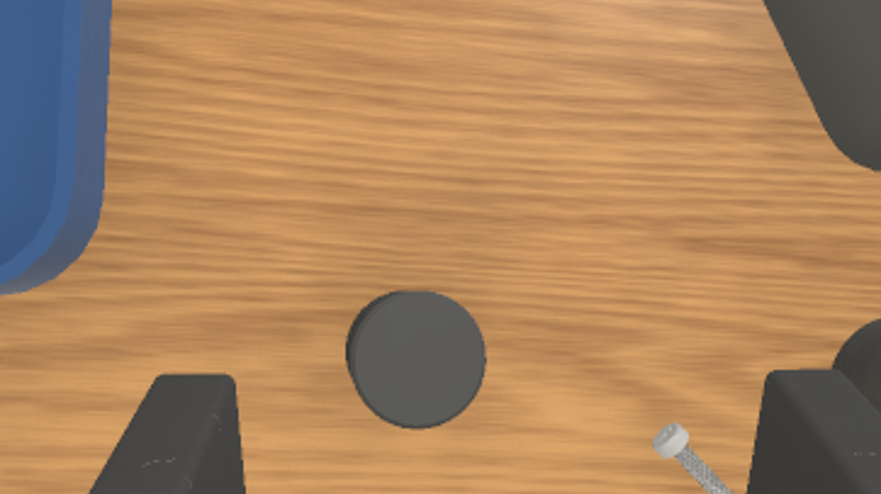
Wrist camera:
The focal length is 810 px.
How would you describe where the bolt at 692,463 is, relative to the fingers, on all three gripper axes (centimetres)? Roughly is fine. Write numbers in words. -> Seven centimetres right, ten centimetres down, twelve centimetres forward.
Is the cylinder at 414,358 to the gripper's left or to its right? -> Left.
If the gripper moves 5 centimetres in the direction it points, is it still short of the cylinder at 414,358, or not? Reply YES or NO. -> YES.
